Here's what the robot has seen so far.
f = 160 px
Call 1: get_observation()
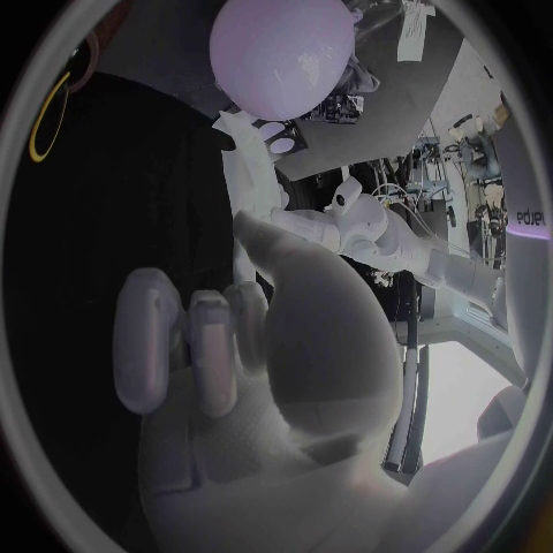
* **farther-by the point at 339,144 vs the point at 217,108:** 20 centimetres.
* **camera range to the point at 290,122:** 34 centimetres.
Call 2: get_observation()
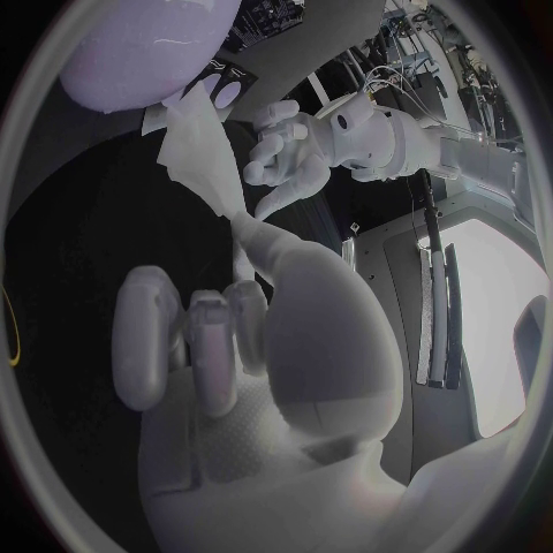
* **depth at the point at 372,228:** 268 centimetres.
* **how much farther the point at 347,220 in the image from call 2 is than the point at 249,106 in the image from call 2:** 244 centimetres.
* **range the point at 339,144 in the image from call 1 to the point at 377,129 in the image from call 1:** 14 centimetres.
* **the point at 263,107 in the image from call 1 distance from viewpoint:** 14 centimetres.
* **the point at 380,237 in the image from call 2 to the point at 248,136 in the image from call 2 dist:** 254 centimetres.
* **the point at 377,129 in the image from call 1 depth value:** 35 centimetres.
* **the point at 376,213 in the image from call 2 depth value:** 251 centimetres.
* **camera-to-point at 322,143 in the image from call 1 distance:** 45 centimetres.
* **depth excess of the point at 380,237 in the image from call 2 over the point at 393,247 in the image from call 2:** 35 centimetres.
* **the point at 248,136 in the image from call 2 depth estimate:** 102 centimetres.
